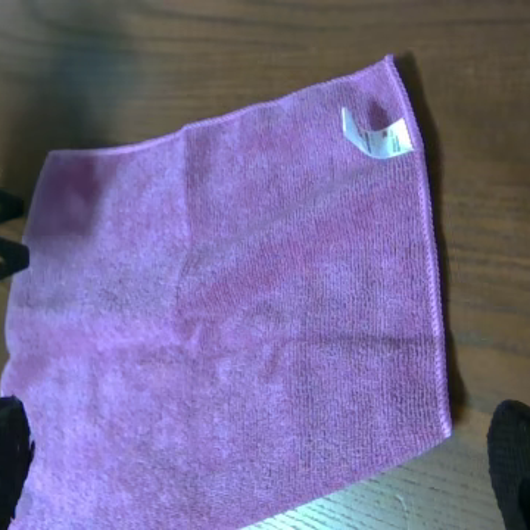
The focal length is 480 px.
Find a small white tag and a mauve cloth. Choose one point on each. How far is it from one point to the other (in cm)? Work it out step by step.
Small white tag: pixel (383, 145), depth ~ 23.0 cm
Mauve cloth: pixel (225, 376), depth ~ 25.6 cm
Difference across the image ~ 14.1 cm
Depth difference = 25.6 - 23.0 = 2.6 cm
Distance = sqrt(difference across the image**2 + depth difference**2) = sqrt(14.1**2 + 2.6**2) = 14.3 cm
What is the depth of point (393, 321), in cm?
21.7
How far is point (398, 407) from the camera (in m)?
0.21
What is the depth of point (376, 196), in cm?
22.5
